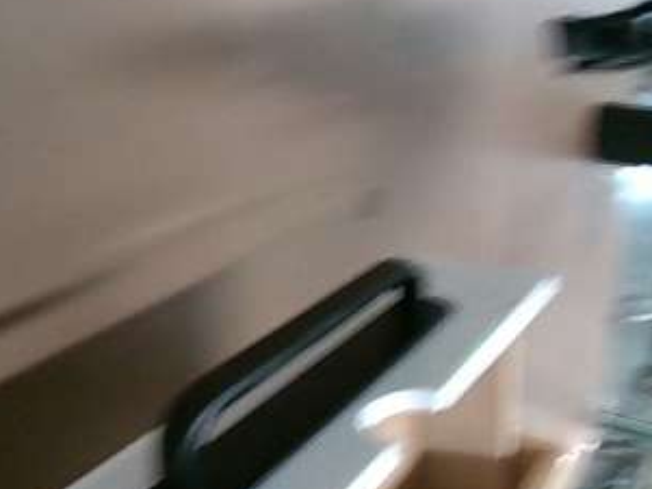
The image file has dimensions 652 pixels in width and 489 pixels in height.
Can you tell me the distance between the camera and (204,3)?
0.45 m

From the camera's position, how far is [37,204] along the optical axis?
0.38 m

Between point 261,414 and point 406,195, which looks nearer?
point 261,414

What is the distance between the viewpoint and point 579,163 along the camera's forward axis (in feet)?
4.00

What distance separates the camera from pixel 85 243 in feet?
1.33

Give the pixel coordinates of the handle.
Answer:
(293, 399)

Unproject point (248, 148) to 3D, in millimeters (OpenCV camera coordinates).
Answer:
(-47, -58, 506)

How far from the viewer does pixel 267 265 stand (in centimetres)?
54.8

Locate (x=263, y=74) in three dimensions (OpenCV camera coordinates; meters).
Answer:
(-0.038, -0.102, 0.506)

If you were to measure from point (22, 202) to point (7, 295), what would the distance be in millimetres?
42

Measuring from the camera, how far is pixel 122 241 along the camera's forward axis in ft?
1.40

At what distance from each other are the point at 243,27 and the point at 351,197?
18.4cm

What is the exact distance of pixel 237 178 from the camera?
19.79 inches

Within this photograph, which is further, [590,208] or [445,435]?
[590,208]

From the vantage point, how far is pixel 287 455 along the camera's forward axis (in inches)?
11.18

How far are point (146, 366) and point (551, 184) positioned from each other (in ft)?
2.55

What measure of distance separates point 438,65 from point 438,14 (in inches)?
1.74
